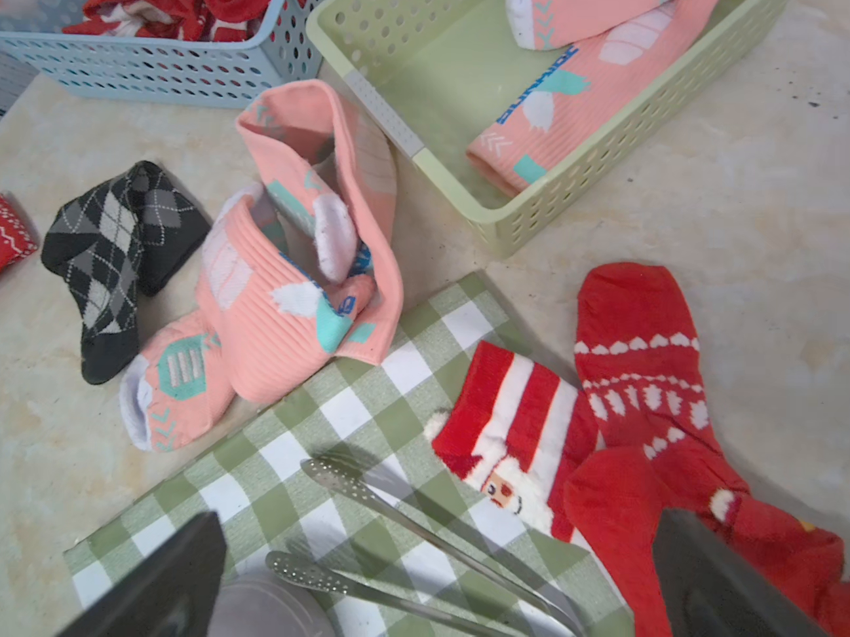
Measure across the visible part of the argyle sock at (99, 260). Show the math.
Physical span ≈ 10.3 cm
Edges: (49, 231), (155, 293)
Apparent span = √((155 − 49)² + (293 − 231)²) = 123 px
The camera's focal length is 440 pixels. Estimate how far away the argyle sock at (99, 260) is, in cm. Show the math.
Distance = focal length × physical span ÷ apparent span = 440 × 10.3 ÷ 123 = 36.8 cm
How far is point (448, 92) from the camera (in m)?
0.362
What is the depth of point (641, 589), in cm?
19.5
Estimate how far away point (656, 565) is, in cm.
9.2
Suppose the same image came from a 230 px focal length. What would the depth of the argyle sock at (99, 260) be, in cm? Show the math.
Distance = focal length × physical span ÷ apparent span = 230 × 10.3 ÷ 123 = 19.3 cm
